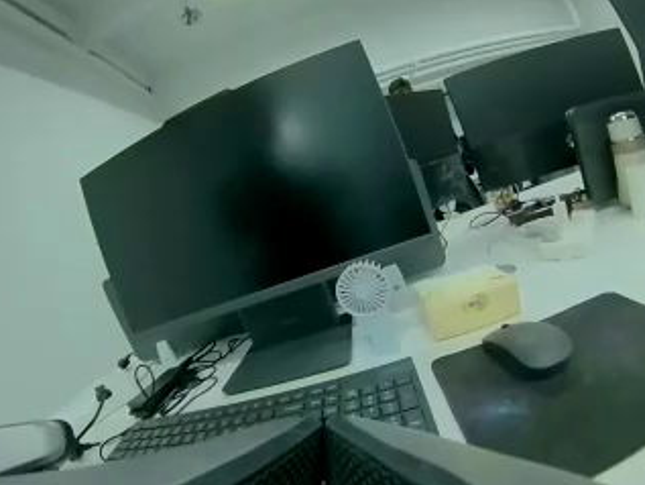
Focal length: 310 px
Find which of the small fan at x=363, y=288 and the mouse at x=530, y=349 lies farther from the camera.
the small fan
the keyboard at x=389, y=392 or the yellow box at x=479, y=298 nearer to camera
the keyboard
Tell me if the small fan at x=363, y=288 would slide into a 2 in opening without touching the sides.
no
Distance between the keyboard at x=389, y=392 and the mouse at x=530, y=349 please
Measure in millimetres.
148 mm
